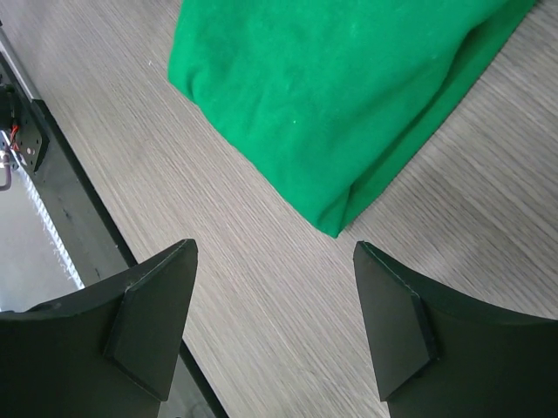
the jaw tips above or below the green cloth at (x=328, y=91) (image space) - Below
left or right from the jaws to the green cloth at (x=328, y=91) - Right
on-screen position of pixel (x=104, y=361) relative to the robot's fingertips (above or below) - Below
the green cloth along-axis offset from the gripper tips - 9 cm
